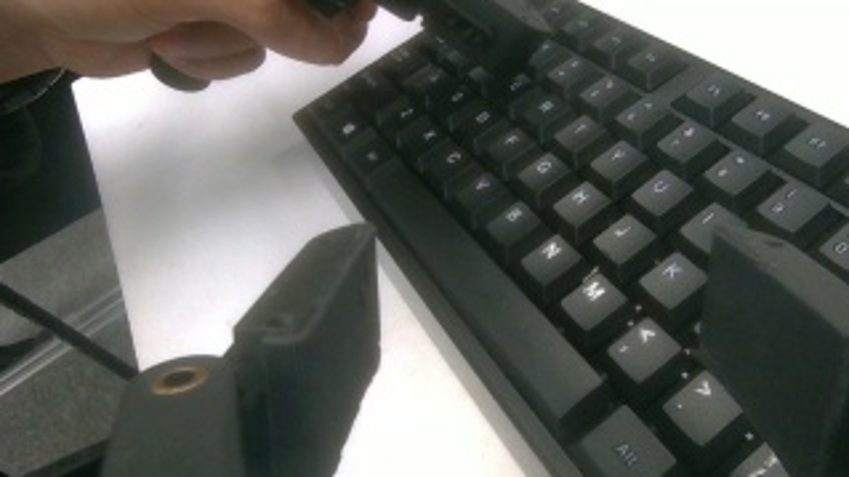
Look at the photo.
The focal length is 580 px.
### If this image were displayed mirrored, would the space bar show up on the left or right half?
left

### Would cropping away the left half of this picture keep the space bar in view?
yes

